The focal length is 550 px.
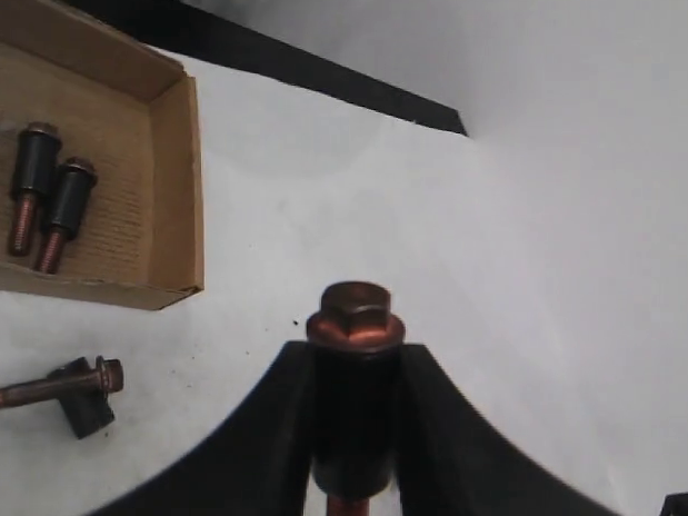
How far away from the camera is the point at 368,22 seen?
0.924 metres

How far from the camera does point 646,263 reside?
2.165ft

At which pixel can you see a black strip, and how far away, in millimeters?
(327, 82), 565 millimeters

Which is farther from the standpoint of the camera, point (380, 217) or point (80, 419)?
point (380, 217)

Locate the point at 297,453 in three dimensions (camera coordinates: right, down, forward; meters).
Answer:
(-0.008, 0.032, 0.091)

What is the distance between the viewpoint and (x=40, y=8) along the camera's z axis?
29.9cm

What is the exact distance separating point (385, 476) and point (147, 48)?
0.312m

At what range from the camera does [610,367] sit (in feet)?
2.288

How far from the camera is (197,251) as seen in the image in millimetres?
308

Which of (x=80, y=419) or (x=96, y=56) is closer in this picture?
(x=80, y=419)

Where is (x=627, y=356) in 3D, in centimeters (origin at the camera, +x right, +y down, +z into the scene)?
(34.9, 12.1, 68.3)

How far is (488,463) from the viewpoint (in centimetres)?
7.4

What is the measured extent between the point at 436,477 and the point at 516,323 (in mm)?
624

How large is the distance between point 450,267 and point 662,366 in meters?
0.290

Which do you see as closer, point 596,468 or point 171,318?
point 171,318

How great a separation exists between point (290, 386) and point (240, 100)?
393 mm

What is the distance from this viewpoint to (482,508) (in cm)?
6.3

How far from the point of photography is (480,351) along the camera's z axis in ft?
1.884
